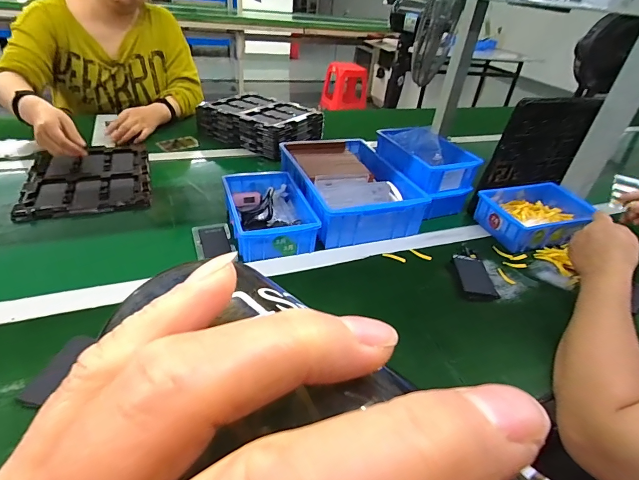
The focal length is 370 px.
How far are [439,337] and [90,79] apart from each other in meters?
1.12

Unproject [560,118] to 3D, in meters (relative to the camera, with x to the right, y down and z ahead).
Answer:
(0.496, -0.249, 0.769)

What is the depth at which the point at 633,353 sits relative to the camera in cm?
45.8

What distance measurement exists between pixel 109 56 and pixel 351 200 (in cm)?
87.4

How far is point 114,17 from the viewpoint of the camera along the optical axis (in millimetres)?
1029

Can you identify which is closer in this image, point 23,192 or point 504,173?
point 23,192

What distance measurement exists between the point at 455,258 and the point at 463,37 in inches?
28.70

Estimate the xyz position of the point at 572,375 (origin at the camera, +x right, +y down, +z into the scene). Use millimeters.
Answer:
(311, 167, 460)

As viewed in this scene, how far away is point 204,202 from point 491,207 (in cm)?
57.9

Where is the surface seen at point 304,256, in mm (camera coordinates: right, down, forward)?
(-25, 29, 639)

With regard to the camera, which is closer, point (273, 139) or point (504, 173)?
point (504, 173)

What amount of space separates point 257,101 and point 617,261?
3.127 ft

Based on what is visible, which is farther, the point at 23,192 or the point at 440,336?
the point at 23,192

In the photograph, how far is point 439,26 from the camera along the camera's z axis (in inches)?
57.35

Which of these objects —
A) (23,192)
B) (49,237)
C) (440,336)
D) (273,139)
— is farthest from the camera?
(273,139)

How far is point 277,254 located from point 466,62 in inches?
32.69

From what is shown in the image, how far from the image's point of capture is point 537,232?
73.3 centimetres

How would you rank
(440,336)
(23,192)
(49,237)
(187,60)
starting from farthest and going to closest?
(187,60), (23,192), (49,237), (440,336)

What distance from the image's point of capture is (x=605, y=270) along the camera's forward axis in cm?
54.5

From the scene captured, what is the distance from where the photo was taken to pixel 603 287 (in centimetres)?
54.3

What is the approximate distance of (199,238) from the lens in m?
0.64

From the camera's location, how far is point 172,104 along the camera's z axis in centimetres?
107.8

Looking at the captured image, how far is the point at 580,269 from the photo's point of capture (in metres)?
0.57
